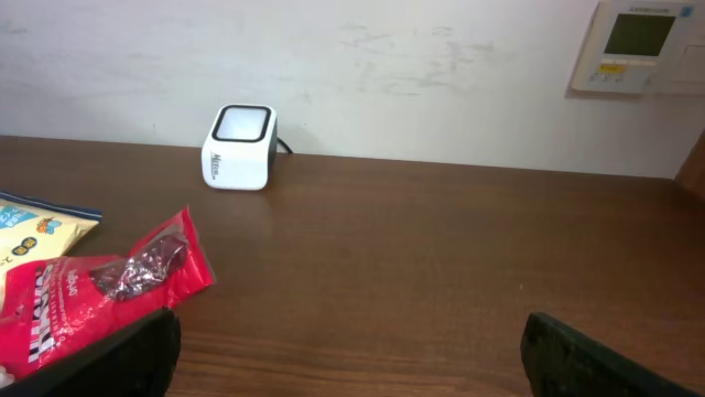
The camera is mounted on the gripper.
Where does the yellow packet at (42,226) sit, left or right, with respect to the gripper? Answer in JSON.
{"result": "left"}
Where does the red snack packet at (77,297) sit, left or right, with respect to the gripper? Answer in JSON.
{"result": "left"}
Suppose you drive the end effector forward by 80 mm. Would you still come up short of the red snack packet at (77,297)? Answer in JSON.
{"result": true}
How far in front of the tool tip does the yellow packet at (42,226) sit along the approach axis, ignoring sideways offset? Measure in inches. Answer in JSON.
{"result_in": 8.7}
